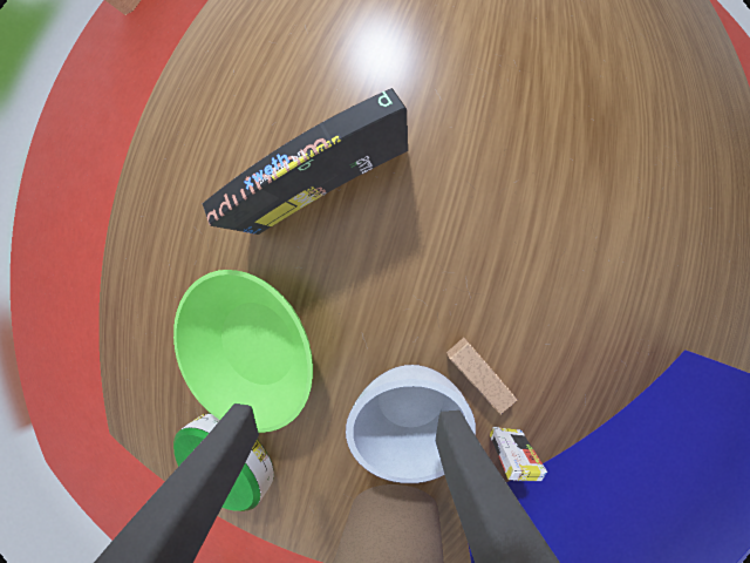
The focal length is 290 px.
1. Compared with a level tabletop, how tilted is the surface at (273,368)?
Around 0 degrees
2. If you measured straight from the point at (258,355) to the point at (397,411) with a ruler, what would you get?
Around 10.1 centimeters
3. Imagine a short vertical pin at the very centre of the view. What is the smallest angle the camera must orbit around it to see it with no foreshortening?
Around 82 degrees
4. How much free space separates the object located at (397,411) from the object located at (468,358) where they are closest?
Around 0.9 centimeters
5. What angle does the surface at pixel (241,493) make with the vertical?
Around 90 degrees
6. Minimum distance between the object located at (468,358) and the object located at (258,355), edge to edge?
Around 7.7 centimeters
